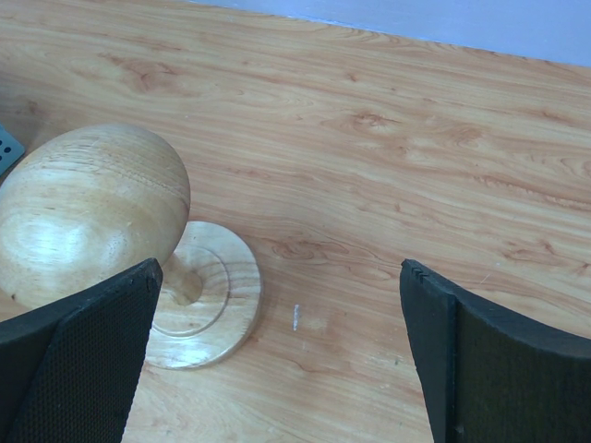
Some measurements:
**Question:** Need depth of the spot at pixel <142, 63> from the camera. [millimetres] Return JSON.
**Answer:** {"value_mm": 562}

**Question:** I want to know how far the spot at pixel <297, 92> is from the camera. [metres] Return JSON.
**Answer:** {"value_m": 0.521}

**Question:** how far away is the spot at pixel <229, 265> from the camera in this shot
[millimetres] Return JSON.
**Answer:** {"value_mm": 412}

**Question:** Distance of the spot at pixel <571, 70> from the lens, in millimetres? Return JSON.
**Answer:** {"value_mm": 503}

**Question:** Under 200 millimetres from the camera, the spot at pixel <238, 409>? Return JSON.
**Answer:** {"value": false}

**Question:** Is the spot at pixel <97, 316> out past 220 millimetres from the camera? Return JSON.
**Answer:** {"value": false}

